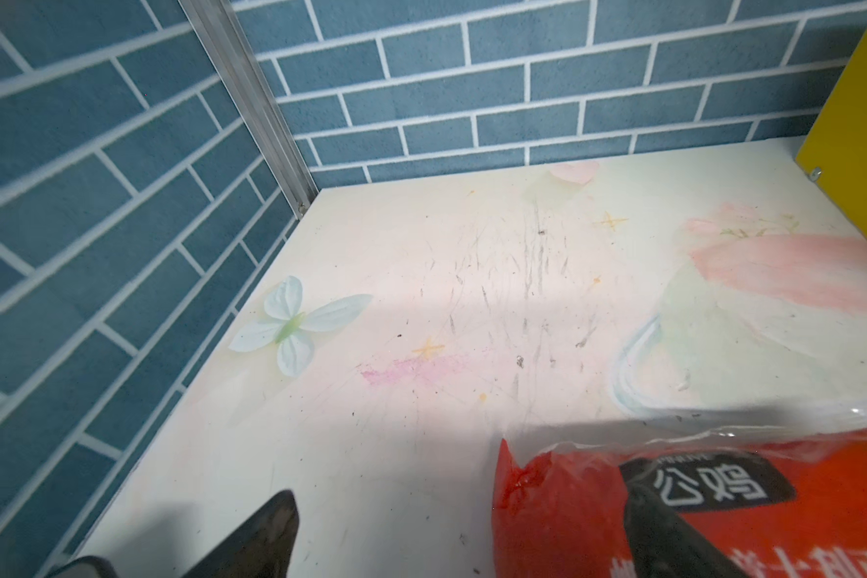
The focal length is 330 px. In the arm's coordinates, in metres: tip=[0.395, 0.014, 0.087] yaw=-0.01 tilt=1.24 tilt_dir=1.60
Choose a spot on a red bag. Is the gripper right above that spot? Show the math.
Red bag: pixel (821, 505)
Where the gripper would land: (476, 562)
Error right in the picture: about 0.114 m
Error up in the picture: about 0.001 m
Picture right, in the arm's axes = (cos(yaw), sin(yaw)) = (cos(-0.01), sin(-0.01)) = (1.000, -0.010)
Picture up, in the arm's axes = (-sin(yaw), cos(yaw)) = (0.010, 1.000)
Move = error right * picture right + error up * picture up = 0.114 * (1.000, -0.010) + 0.001 * (0.010, 1.000) = (0.114, 0.000) m
Goal = tip + move = (0.395, 0.014) + (0.114, 0.000) = (0.509, 0.014) m
Distance to move = sqrt(0.114^2 + 0.000^2) = 0.114 m
Lined up (within 0.02 m)? 0.114 >= 0.02, so no
